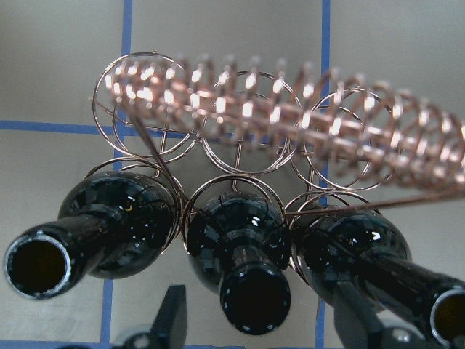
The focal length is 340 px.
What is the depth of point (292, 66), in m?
0.399
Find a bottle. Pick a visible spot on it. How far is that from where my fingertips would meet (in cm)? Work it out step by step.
Where the fingertips would meet: at (259, 298), depth ≈ 16.0 cm
Bottle: at (237, 236), depth ≈ 20.3 cm
Forward = object depth − fingertip depth = 20.3 − 16.0 = 4.3 cm
Right of the fingertips ≈ -1.0 cm
Down from the fingertips ≈ -2.1 cm
Total distance = √(forward² + right² + down²) = √(4.3² + (-1.0)² + (-2.1)²) = 4.9 cm
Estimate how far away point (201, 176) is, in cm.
38.5
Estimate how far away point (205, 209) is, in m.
0.236
